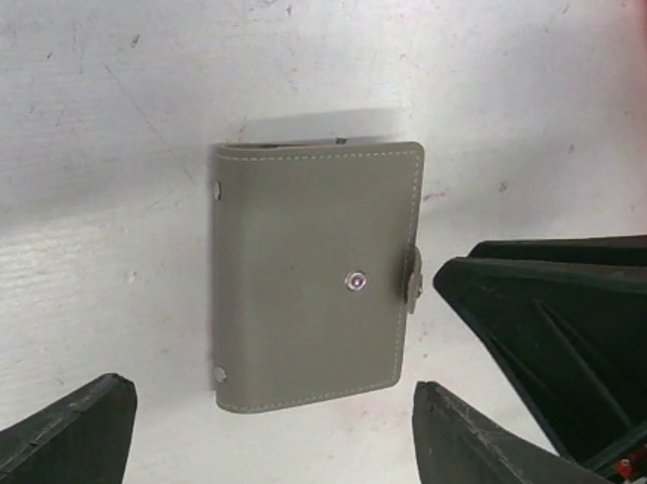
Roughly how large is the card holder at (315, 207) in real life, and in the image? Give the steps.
True size: about 10.9 cm
Edges: (318, 145), (318, 400)
Apparent size = 400 - 145 = 255 px
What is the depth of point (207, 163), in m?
0.227
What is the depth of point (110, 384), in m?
0.138
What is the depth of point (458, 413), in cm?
11.6
